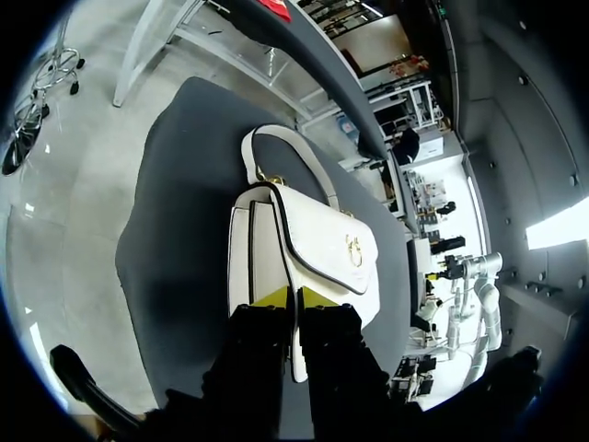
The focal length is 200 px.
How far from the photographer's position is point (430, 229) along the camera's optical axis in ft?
12.733

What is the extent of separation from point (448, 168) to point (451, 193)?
699 millimetres

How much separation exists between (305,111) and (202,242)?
1905 millimetres

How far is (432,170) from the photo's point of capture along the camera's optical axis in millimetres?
4031

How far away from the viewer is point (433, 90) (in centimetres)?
221.8

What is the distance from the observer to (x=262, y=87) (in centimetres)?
153.7

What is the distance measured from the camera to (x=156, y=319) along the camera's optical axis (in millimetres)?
92

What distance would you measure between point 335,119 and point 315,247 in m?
3.352

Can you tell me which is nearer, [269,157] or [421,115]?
[269,157]

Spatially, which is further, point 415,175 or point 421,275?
point 415,175

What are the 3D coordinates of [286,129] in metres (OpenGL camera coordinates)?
(-0.010, 0.116, -0.234)

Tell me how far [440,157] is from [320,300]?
5.311 m

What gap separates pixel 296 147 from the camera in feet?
0.848

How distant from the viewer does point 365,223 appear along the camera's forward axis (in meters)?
0.444

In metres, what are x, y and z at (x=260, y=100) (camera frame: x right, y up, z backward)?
(-0.292, 1.040, -1.468)

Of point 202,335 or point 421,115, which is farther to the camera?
point 421,115

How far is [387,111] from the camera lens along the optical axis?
3.133 meters
